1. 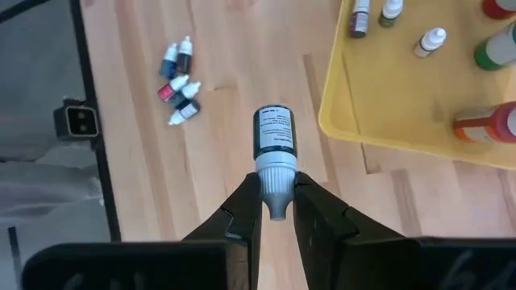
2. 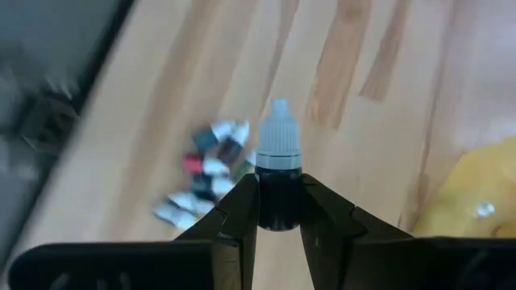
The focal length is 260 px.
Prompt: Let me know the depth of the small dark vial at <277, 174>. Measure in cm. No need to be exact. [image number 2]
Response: 9 cm.

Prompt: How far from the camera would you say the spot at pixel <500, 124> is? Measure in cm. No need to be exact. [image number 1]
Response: 20 cm.

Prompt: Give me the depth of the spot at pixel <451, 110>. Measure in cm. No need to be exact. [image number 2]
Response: 30 cm.

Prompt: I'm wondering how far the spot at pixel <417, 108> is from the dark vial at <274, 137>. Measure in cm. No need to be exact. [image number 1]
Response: 25 cm.

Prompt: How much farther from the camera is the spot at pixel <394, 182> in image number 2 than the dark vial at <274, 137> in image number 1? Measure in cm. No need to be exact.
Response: 18 cm.

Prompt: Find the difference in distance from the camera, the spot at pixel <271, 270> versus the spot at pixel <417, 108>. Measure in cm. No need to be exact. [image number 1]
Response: 5 cm.

